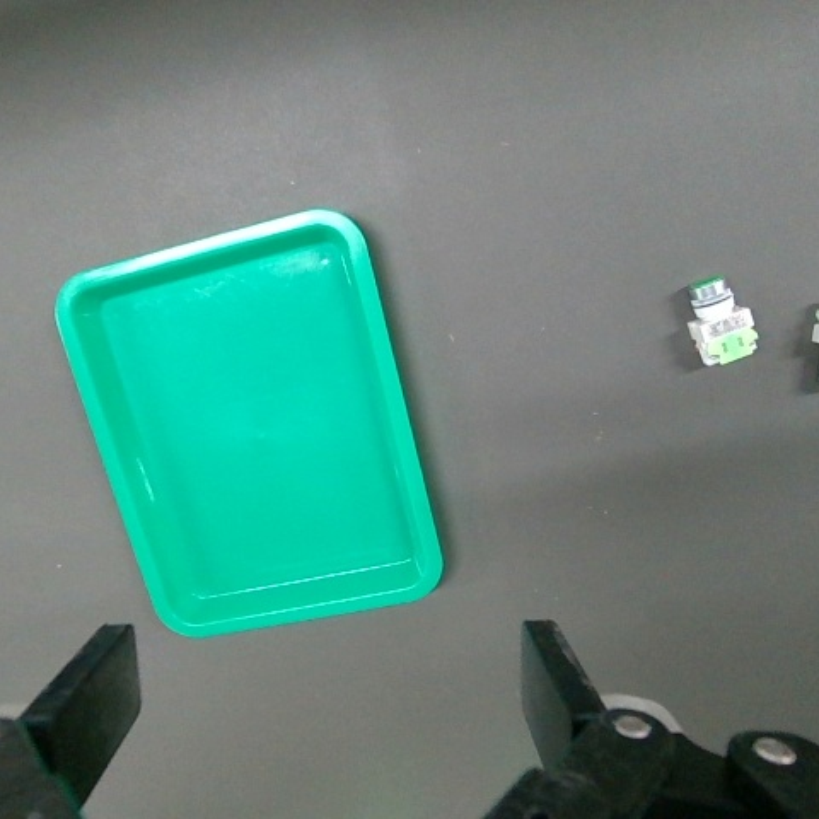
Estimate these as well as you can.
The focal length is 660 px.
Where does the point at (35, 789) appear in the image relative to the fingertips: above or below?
below
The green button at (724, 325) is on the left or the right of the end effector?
right
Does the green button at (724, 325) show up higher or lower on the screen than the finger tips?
higher
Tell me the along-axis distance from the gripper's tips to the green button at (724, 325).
approximately 13.0 inches
